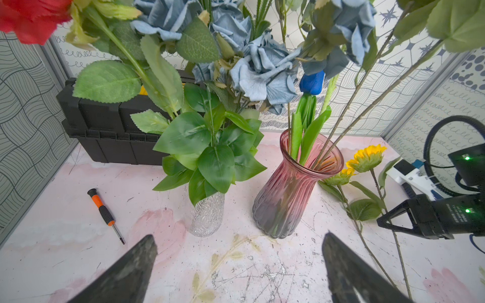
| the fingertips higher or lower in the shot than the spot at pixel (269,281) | higher |
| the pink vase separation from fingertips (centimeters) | 22.1 |
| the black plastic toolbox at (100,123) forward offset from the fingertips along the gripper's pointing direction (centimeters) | 27.0 |
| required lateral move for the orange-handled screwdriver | left |
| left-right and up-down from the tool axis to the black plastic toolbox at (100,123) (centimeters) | left: 28.5, down: 2.9 |
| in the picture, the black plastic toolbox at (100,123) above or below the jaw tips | above |
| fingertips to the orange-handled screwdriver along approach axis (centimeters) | 18.9 |
